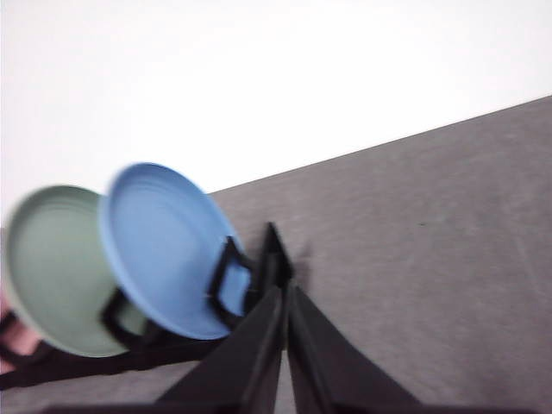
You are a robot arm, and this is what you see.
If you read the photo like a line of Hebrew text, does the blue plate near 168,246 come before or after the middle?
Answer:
after
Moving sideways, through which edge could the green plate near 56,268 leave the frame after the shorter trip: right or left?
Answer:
left
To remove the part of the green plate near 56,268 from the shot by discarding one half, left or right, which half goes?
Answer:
left
